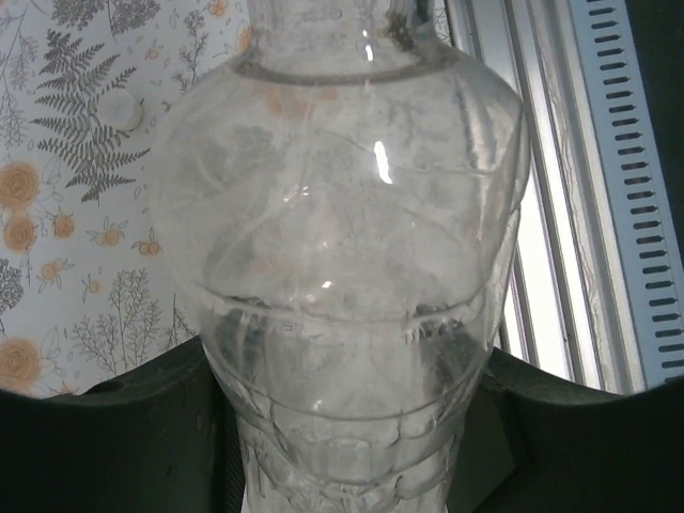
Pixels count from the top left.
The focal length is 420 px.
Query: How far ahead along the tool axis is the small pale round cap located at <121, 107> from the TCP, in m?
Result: About 0.23 m along the axis.
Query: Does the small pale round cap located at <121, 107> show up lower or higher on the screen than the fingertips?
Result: In the photo, the small pale round cap located at <121, 107> appears higher than the fingertips.
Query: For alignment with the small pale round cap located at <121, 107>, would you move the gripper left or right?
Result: left
